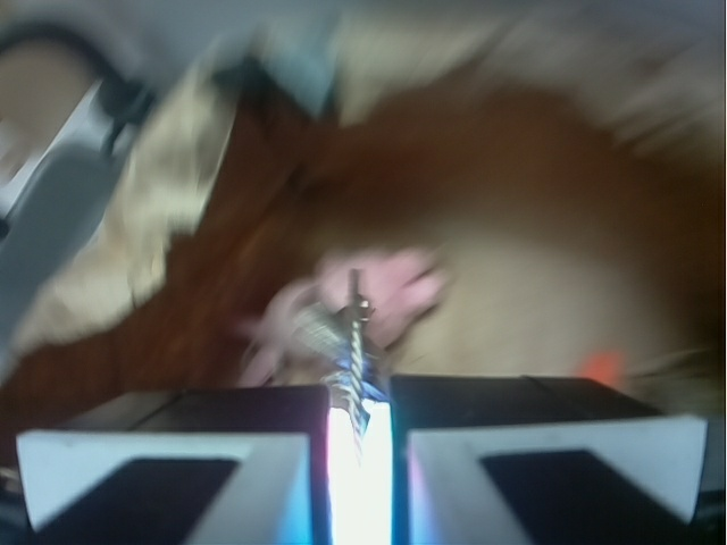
Operator: Tell me the distance between the camera and point (x=57, y=44). Tell me briefly.
Robot: Around 19.4 centimeters.
Operator: Okay, point (x=290, y=189) versus the pink plush toy at (x=381, y=284): which one's closer to the camera? Reply in plain English.
Robot: The pink plush toy at (x=381, y=284), by the look of it.
Operator: How distant is point (x=57, y=44) from point (x=293, y=206)? Tell me briefly.
Robot: Around 16.7 centimeters, point to point.
Operator: distance point (x=253, y=310) and the pink plush toy at (x=381, y=284)
Answer in a sentence.
Robot: That's roughly 7.8 centimeters.
Operator: depth from camera for point (x=253, y=310)
Tell me briefly.
Robot: Roughly 20.0 centimeters from the viewpoint.
